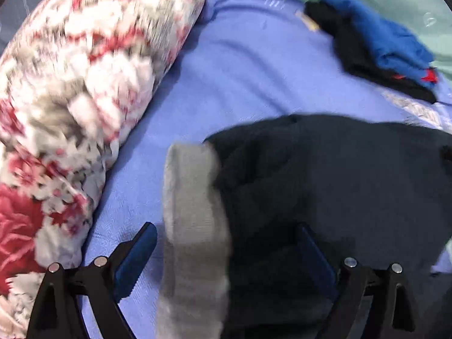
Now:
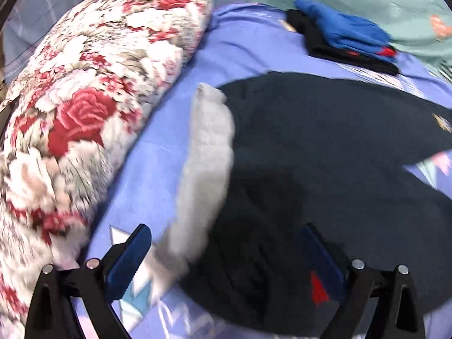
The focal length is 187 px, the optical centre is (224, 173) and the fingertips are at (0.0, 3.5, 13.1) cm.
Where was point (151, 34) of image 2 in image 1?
[96, 44]
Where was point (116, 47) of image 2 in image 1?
[35, 85]
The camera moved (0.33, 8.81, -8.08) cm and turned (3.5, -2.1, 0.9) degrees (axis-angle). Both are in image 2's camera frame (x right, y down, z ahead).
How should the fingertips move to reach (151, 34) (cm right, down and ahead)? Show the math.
In image 1: (96, 44)
Lens distortion: too large to triangulate
Estimated depth ≈ 19.0 cm
Right of the camera ≈ -10.1 cm
Down from the camera ≈ -19.1 cm
From the fingertips = (right, down, depth) − fingertips = (-10.1, -19.1, 19.0) − (0.0, 3.5, 13.1) = (-10.1, -22.6, 5.9) cm
Would closing now pinch that exact spot? no
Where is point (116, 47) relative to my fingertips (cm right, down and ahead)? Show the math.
In image 1: (35, 85)
Lens distortion: too large to triangulate
Estimated depth ≈ 15.8 cm
Right of the camera ≈ -13.0 cm
Down from the camera ≈ -15.2 cm
From the fingertips = (right, down, depth) − fingertips = (-13.0, -15.2, 15.8) − (0.0, 3.5, 13.1) = (-13.0, -18.7, 2.7) cm
Would closing now pinch that exact spot? no
